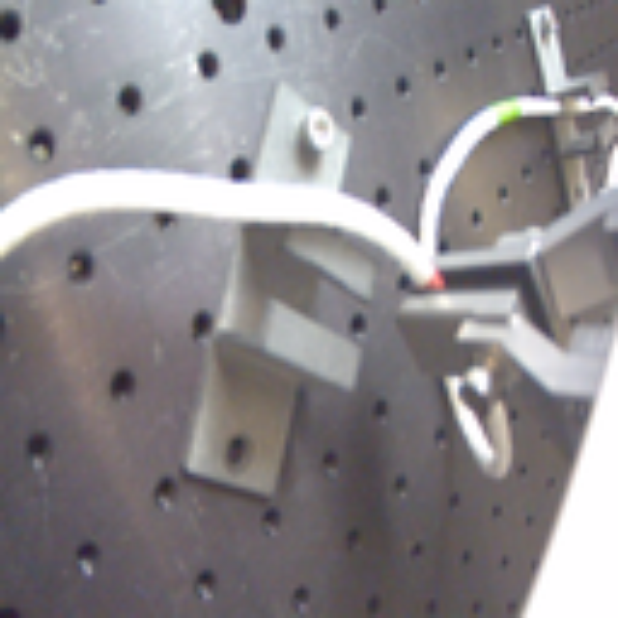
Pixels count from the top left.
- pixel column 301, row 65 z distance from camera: 153 mm
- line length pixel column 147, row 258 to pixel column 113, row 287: 11 mm
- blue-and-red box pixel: blue-and-red box not found
